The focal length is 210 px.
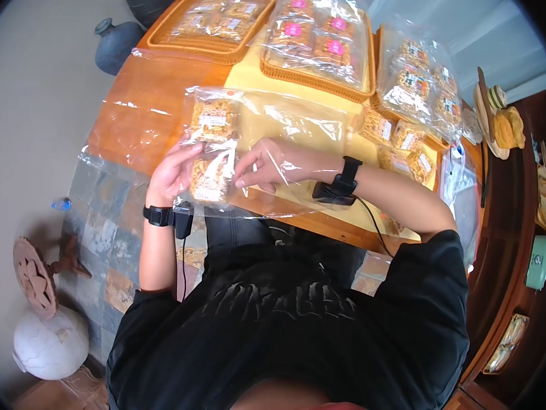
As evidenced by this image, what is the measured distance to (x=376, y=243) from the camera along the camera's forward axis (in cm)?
41.0

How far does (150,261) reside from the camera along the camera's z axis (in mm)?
349

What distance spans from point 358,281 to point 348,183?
1.089 m

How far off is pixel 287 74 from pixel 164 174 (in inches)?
11.70

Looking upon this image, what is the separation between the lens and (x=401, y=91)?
0.301 meters

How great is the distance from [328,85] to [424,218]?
0.988 ft

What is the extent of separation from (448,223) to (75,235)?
5.847 feet

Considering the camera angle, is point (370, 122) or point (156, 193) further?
point (370, 122)

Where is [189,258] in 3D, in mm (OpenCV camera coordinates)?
(-454, 294, 1068)

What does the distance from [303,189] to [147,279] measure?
1.169ft

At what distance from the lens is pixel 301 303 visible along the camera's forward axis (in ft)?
0.930

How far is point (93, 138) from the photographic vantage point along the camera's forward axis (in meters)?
0.345

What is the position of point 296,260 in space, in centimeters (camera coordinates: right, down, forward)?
(5.6, 13.0, 48.4)

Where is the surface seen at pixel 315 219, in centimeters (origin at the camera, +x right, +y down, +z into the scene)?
(8.3, 2.9, 40.5)

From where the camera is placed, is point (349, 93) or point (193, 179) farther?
point (349, 93)

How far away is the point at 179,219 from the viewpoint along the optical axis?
0.354 m

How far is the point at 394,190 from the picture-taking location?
0.908 feet

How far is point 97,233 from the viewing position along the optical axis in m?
1.016

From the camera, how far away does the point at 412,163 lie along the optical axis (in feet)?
1.291

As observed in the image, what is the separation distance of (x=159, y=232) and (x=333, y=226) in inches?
13.27

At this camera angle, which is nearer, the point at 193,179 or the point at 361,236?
the point at 193,179
